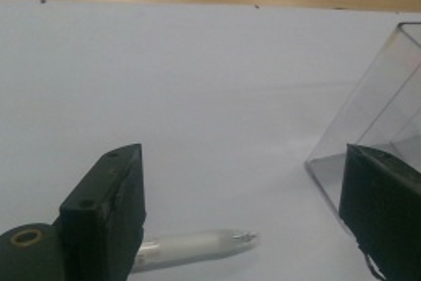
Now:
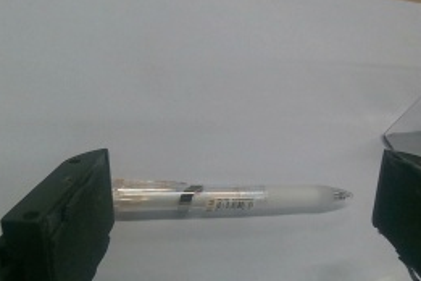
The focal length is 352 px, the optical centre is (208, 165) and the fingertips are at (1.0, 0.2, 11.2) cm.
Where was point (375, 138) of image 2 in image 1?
[297, 165]
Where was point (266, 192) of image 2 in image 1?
[159, 245]
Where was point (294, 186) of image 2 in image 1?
[194, 234]
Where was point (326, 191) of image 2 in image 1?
[225, 236]
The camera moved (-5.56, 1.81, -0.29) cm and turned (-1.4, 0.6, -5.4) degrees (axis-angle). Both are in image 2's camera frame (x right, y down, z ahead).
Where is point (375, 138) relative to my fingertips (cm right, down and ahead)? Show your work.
Match in image 1: (297, 165)
Lens distortion: small
Corrected for the turn = (297, 165) rotated by (1.4, -0.6, 5.4) degrees = (293, 165)
Shift in x = 293 - 375 = -82 px
Pixels from centre = 293 - 208 = 85 px
Depth = (focal length × move right - pixels from centre × move ahead) / shift = (352 × (-5.56) - 85 × (-0.29)) / (-82) = (-1957.12 - (-24.65)) / (-82) = -1932.47 / (-82) = 23.6 cm
Right of the camera = (x - centre x) × depth / focal length = (375 - 208) × 23.6 / 352 = 11.2 cm
Down from the camera = (y - centre y) × depth / focal length = (138 - 165) × 23.6 / 352 = -1.8 cm
Offset = (right, down, depth) - fingertips = (11.2, -1.8, 23.6) - (1.0, 0.2, 11.2) = (10.2, -2.0, 12.4) cm
Would the fingertips close on that exact spot? no
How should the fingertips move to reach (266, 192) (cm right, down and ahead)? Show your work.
Match in image 1: (159, 245)
Lens distortion: small
Corrected for the turn = (159, 245) rotated by (1.4, -0.6, 5.4) degrees = (149, 231)
Shift in x = 149 - 266 = -117 px
Pixels from centre = 149 - 208 = -59 px
Depth = (focal length × move right - pixels from centre × move ahead) / shift = (352 × (-5.56) - (-59) × (-0.29)) / (-117) = (-1957.12 - 17.11) / (-117) = -1974.23 / (-117) = 16.9 cm
Right of the camera = (x - centre x) × depth / focal length = (266 - 208) × 16.9 / 352 = 2.8 cm
Down from the camera = (y - centre y) × depth / focal length = (192 - 165) × 16.9 / 352 = 1.3 cm
Offset = (right, down, depth) - fingertips = (2.8, 1.3, 16.9) - (1.0, 0.2, 11.2) = (1.8, 1.1, 5.7) cm
Would the fingertips close on that exact spot? no
